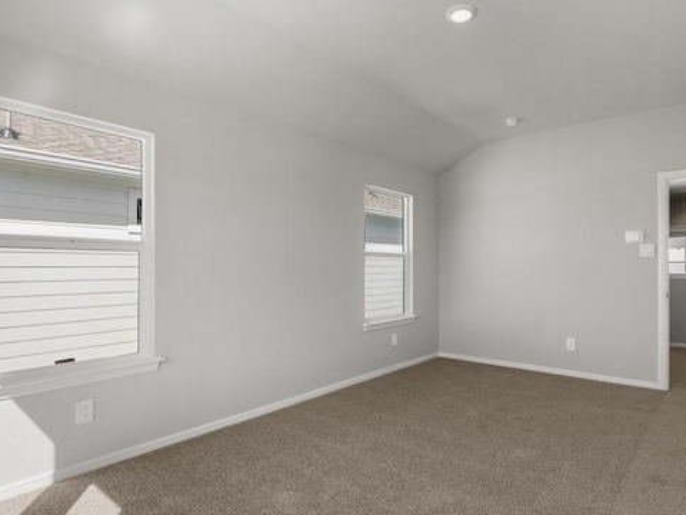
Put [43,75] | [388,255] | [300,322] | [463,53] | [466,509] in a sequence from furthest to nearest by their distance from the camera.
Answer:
[388,255] → [300,322] → [463,53] → [43,75] → [466,509]

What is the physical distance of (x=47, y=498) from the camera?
2.36m

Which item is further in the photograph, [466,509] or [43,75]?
[43,75]

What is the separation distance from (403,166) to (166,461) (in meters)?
3.58

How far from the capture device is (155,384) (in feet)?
9.66

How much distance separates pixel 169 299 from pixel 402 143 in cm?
271

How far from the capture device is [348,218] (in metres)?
4.37

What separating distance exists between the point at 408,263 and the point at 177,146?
2868 mm

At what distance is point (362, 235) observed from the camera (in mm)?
4540

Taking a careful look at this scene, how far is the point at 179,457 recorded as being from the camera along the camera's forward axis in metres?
2.80

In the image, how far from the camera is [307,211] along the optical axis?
3963 millimetres

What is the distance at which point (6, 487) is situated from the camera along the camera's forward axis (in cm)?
237

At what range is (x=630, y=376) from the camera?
13.7 feet

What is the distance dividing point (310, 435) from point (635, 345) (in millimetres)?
3145

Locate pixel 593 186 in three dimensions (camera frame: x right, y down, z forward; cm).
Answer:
(248, -70, 440)

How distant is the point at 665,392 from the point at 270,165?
12.8ft

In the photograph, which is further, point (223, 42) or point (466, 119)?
point (466, 119)

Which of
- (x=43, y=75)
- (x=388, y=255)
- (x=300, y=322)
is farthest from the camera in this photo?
(x=388, y=255)

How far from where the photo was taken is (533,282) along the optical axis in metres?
4.80

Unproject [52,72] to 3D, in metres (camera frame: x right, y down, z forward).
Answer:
(-1.52, -0.98, 2.55)

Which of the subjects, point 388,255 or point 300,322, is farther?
point 388,255

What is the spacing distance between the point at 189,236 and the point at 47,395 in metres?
1.17

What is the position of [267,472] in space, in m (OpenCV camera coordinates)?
(-0.40, 1.17, 2.56)
